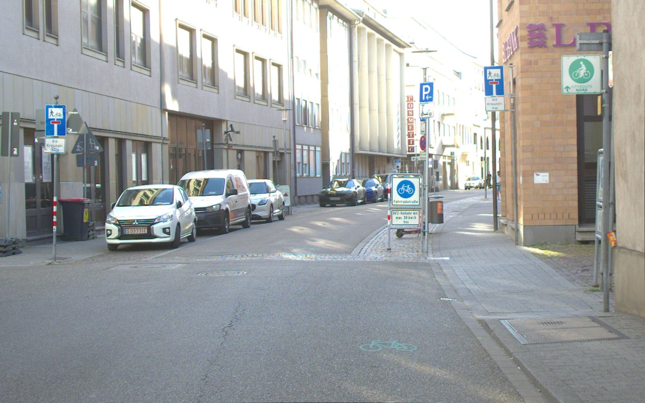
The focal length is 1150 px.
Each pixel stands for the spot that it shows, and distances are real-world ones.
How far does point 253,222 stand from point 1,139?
1171cm

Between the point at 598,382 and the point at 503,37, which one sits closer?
the point at 598,382

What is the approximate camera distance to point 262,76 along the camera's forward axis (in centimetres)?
5160

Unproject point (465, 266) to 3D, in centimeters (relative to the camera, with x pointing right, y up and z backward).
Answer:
(250, -118, -1981)

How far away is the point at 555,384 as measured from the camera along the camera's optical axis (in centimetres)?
830

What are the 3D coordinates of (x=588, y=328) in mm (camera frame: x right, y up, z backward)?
(2556, -1248, -10985)

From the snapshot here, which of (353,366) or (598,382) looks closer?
(598,382)

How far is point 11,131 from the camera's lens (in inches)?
991

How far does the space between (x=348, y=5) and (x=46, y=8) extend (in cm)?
4286

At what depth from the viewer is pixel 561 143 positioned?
23.5 m

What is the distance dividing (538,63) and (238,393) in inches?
657

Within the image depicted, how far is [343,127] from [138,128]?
1389 inches

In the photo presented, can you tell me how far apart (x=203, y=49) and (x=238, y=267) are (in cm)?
2476

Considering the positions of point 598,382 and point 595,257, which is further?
point 595,257

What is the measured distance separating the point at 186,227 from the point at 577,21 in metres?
9.84

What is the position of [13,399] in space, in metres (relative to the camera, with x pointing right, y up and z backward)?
(-2.20, -1.44, -8.26)

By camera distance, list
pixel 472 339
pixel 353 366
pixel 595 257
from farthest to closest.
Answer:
pixel 595 257
pixel 472 339
pixel 353 366

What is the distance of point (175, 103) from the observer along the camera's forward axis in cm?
3936

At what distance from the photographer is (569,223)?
23553 mm

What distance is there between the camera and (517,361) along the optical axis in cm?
969

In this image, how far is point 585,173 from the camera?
23512 mm

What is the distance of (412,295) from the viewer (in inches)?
587

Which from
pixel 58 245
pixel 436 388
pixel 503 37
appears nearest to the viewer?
pixel 436 388
